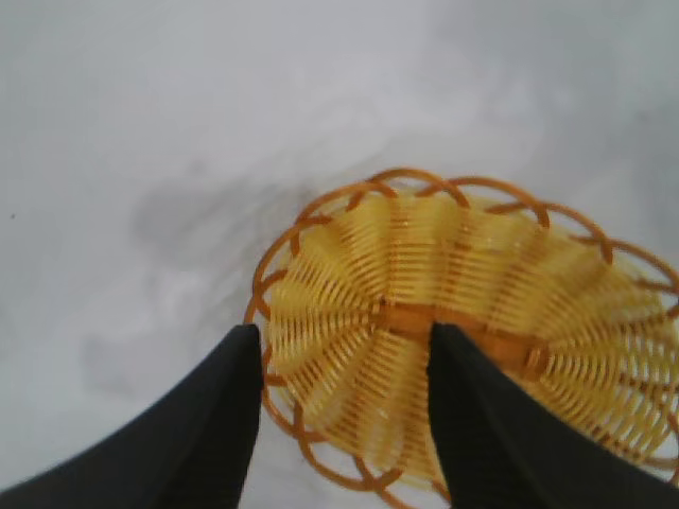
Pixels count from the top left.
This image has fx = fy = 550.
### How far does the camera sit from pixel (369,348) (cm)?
22.5 cm

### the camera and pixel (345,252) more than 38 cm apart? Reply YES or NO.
NO

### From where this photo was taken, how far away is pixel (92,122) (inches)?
9.4 in

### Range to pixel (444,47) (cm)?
24.8 cm

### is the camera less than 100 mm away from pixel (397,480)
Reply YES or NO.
NO

